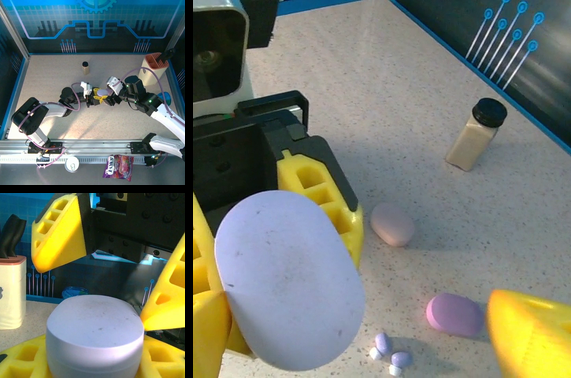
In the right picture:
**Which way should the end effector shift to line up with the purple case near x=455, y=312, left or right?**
right

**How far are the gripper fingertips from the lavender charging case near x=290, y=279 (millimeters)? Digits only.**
22

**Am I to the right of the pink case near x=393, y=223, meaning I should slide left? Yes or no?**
No

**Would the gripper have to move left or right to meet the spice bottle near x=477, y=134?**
right

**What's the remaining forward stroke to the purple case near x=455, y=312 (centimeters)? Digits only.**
17.0

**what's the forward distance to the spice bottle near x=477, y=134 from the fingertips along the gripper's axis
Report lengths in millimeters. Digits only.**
336

